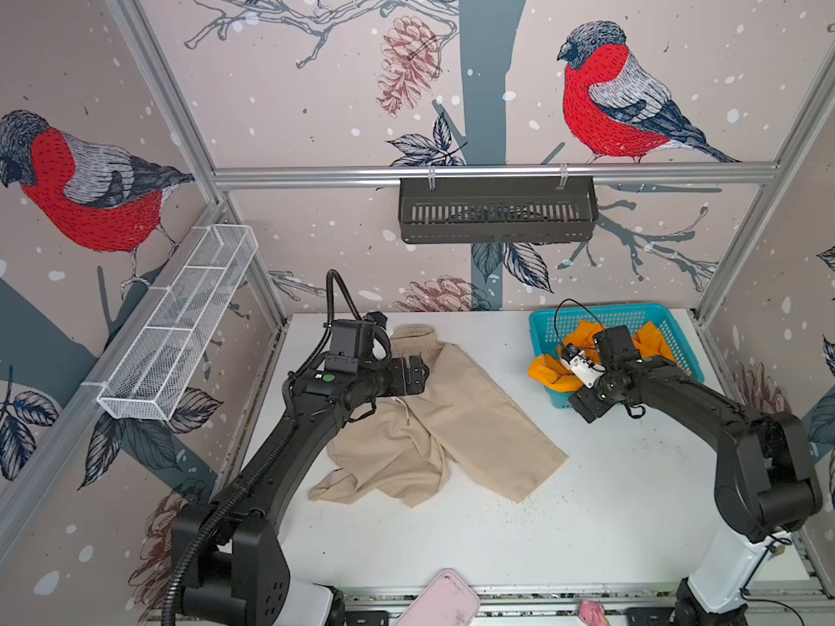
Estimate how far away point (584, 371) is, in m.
0.882
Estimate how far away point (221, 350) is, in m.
1.005
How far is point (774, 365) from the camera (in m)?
0.972
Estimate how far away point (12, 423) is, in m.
0.556
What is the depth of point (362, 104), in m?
0.864
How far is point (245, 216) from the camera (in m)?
1.029
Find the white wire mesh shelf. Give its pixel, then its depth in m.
(146, 380), 0.706 m
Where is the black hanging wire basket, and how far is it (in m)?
(429, 214), 0.951 m
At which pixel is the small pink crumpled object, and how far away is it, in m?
(593, 614), 0.733 m
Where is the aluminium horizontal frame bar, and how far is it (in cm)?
(504, 175), 95.5 cm
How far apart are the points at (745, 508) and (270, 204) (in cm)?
104.3
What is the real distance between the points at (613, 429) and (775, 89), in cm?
73.0
